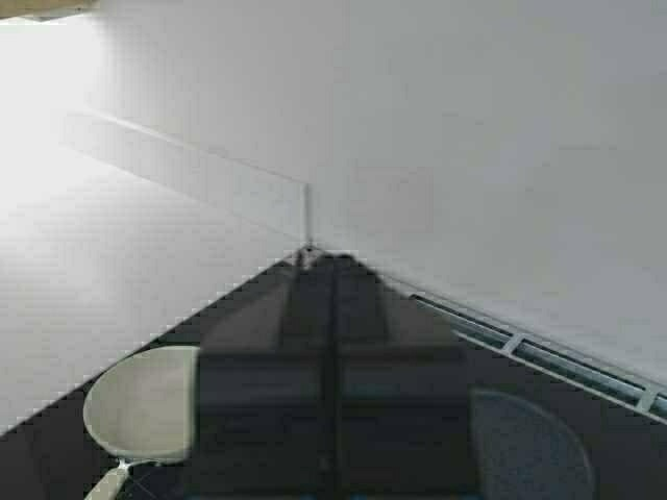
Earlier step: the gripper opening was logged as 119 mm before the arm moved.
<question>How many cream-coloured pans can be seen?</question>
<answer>There is one cream-coloured pan.</answer>
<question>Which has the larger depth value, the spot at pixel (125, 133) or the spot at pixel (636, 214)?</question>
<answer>the spot at pixel (125, 133)</answer>
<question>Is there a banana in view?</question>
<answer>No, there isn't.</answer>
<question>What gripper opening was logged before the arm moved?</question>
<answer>The logged gripper opening was 119 mm.</answer>
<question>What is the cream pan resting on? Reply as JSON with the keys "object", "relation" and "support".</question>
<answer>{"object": "cream pan", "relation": "on", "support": "dark surface"}</answer>
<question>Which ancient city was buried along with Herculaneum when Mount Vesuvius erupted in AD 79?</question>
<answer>Pompeii was buried in that eruption.</answer>
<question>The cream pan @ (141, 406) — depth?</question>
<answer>72.2 cm</answer>
